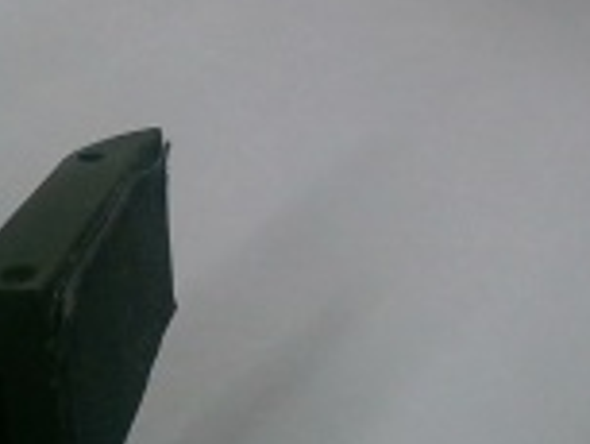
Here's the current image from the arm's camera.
The camera's distance to the spot at x=441, y=152 comes out to 7.6 inches.
The photo places the spot at x=364, y=249 at a depth of 7.0 inches.
In the real scene, the spot at x=364, y=249 and the spot at x=233, y=106 are separated by 1.7 inches, point to point.
The scene depth at the spot at x=233, y=106 is 7.5 inches.
